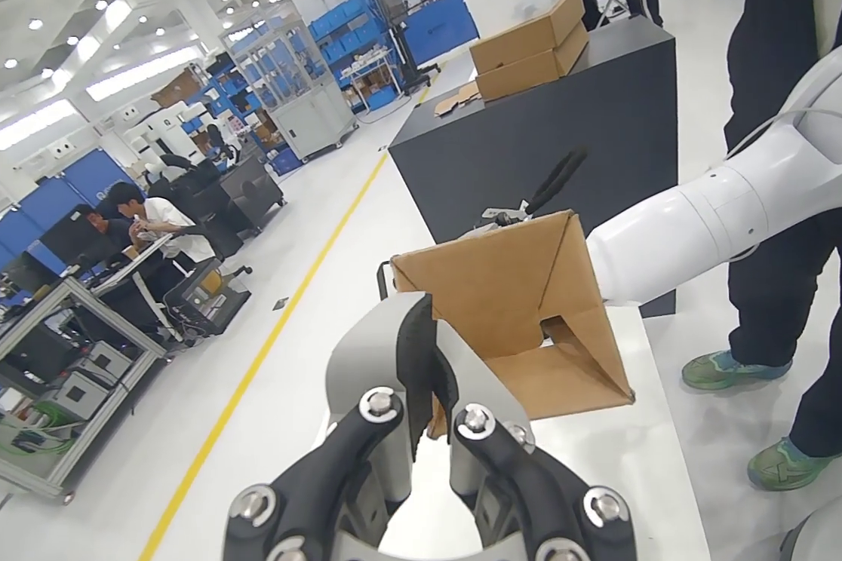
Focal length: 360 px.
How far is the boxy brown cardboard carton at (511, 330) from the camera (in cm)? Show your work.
True size ~ 7.9 cm
Edges: (482, 234), (538, 418)
Size in pixels = sqrt((538 - 482)**2 + (418 - 234)**2) = 192 px
Depth = focal length * true size / size in pixels = 360 * 7.9 / 192 = 14.8 cm
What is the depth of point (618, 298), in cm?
34.8
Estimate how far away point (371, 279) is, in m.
2.40
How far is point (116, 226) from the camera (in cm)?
245.0
